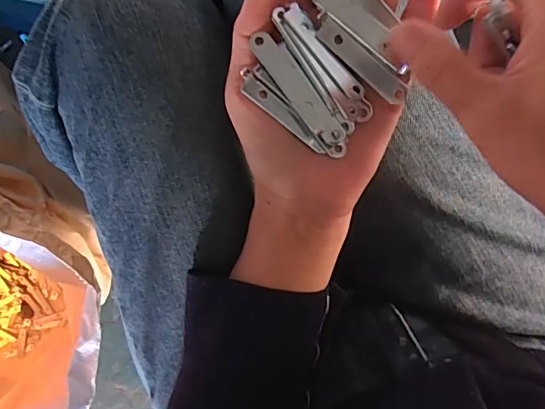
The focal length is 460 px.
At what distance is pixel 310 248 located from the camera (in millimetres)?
237

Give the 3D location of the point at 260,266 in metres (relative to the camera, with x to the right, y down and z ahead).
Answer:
(-0.007, 0.033, 0.246)

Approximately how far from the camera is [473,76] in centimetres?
17.6

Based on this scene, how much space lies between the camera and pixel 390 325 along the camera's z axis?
0.29 metres

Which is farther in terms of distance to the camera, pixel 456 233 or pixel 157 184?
pixel 456 233

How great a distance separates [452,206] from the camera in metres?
0.27

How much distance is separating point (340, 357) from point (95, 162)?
0.19m

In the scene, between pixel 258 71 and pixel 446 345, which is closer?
pixel 258 71

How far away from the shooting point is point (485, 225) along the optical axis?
10.69 inches

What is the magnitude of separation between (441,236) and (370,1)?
5.61 inches

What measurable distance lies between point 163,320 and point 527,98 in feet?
0.73

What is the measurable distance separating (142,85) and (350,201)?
0.387 ft

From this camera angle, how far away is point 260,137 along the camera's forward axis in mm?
221

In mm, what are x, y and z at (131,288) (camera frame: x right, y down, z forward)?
(-86, 52, 285)

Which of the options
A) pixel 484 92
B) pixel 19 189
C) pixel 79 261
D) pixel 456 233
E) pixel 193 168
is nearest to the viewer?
pixel 484 92

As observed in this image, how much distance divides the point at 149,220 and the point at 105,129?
53 millimetres

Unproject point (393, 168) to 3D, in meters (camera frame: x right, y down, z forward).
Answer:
(0.067, -0.020, 0.259)

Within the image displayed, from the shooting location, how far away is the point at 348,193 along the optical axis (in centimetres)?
22.7

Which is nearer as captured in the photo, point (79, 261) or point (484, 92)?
point (484, 92)

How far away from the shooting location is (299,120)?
21.4cm

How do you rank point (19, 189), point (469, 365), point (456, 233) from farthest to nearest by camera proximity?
point (19, 189), point (456, 233), point (469, 365)

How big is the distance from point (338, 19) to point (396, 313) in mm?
185

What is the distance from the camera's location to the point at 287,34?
0.21 m
